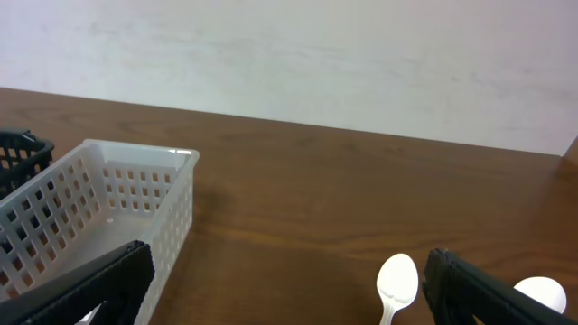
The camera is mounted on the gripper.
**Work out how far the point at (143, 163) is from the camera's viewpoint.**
30.5 cm

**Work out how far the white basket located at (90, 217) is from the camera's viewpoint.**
33.3 cm

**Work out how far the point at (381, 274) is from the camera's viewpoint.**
29.2 cm

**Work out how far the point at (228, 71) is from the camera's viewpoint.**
55.9 cm

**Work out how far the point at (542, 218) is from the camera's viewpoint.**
41.8 cm

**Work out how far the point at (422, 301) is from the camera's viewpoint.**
28.2 cm

